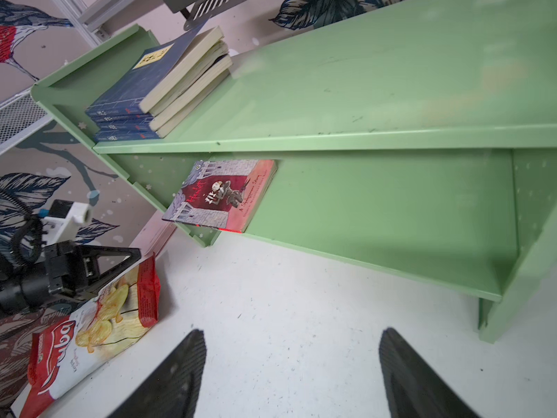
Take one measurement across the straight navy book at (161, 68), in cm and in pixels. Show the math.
Actual size ≈ 12.5 cm
Edge pixels: (114, 116), (197, 33)
Apparent size = √((197 − 114)² + (116 − 33)²) = 117 px
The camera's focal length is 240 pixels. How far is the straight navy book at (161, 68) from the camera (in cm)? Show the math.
Depth = focal length × actual size ÷ apparent size = 240 × 12.5 ÷ 117 = 25.6 cm
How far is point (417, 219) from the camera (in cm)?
25.1
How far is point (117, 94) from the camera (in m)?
0.286
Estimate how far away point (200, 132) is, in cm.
21.8
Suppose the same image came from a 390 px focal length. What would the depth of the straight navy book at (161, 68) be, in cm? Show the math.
Depth = focal length × actual size ÷ apparent size = 390 × 12.5 ÷ 117 = 41.7 cm
